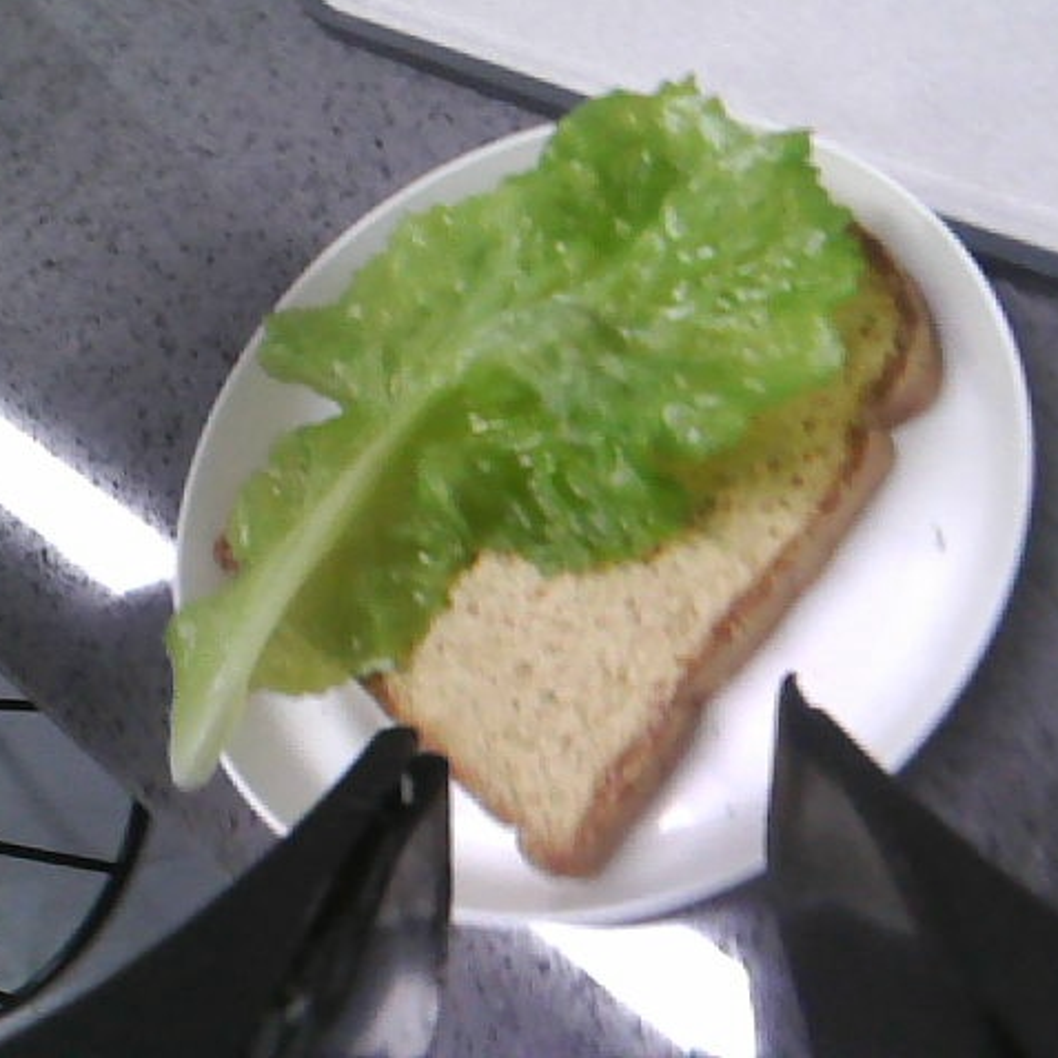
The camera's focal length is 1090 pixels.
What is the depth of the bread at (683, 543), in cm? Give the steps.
True size: about 13.0 cm
Endpoints: (472, 790), (910, 280)
Size in pixels = sqrt((910 - 472)^2 + (790 - 280)^2) = 672 px
Distance = focal length * true size / size in pixels = 1090 * 13.0 / 672 = 21.1 cm
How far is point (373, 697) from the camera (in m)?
0.221
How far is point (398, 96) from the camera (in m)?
0.317
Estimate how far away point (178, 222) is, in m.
0.326
